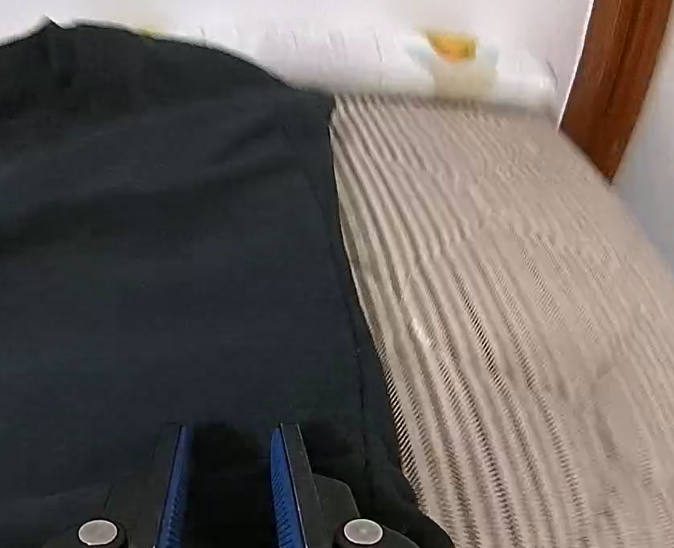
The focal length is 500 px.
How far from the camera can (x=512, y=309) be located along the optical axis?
0.247m

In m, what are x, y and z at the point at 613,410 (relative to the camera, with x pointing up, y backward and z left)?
(-0.062, -0.213, -0.139)

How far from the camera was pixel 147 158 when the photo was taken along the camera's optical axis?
0.793 feet

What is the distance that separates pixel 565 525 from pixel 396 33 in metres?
0.367

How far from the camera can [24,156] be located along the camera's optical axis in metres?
0.250

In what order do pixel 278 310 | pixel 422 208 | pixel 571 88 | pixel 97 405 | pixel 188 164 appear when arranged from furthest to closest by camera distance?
pixel 571 88 → pixel 422 208 → pixel 188 164 → pixel 278 310 → pixel 97 405

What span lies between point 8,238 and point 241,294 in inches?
4.48

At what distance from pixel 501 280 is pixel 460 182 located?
0.084 m

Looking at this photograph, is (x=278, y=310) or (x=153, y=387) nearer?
(x=153, y=387)

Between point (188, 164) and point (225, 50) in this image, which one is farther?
point (225, 50)

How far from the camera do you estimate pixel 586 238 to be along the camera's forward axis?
30.2 centimetres

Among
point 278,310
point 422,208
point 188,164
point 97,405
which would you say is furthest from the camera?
point 422,208

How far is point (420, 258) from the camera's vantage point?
0.262 meters

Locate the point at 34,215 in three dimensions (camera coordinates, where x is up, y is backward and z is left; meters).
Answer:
(0.030, -0.201, 0.138)

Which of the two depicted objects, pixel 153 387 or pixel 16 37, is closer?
pixel 153 387

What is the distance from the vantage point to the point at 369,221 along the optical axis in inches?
10.84

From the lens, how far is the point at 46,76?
0.953 feet

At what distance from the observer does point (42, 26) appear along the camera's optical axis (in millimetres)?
285

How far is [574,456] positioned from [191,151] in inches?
9.39

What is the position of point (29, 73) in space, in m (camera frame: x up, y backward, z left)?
(0.149, -0.285, 0.208)

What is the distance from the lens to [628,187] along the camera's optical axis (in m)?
0.459

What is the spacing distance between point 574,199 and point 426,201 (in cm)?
12.6

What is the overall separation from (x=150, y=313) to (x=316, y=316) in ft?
0.210
